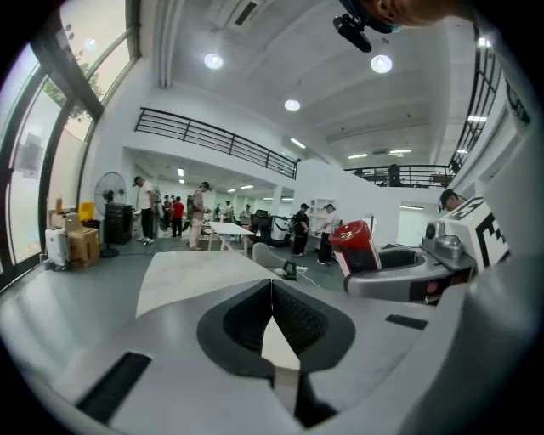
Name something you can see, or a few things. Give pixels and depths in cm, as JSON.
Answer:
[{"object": "bottle", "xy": [356, 247], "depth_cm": 11.1}]

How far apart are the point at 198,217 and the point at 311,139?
246.74 inches

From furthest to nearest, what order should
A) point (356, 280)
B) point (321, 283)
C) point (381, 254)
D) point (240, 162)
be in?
point (240, 162)
point (321, 283)
point (381, 254)
point (356, 280)

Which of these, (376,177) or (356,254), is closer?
(356,254)

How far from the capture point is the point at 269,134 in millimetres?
4795

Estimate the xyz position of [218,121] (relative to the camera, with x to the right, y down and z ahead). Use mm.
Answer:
(-1715, -3236, 3534)

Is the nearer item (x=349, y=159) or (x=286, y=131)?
(x=286, y=131)

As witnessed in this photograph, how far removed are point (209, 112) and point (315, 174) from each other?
4428mm

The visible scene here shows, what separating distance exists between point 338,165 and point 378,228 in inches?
225.41

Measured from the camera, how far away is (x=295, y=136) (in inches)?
209.64

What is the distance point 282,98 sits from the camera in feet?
13.34

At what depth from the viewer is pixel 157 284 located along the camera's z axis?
0.41m

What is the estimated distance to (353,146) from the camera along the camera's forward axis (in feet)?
19.31

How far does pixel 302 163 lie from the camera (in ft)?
17.59

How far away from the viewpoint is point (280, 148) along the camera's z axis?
5214 mm

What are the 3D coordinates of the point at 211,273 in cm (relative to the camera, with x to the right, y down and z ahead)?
(-31.9, 30.3, 62.8)

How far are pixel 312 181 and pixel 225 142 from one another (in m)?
3.46

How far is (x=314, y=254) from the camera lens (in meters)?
4.18
